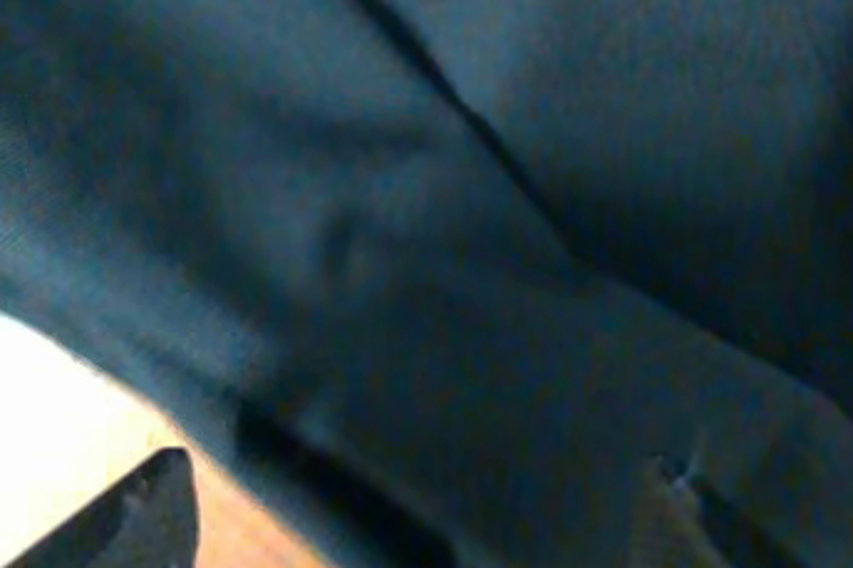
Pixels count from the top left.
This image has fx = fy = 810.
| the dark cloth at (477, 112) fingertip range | 60 millimetres. |
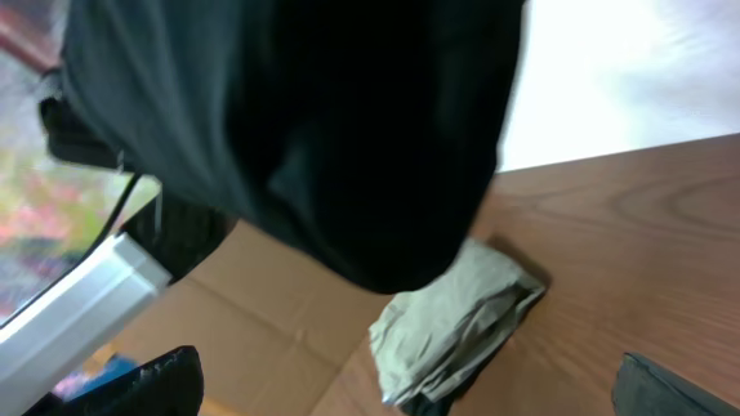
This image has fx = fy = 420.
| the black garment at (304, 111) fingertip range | 67 millimetres. |
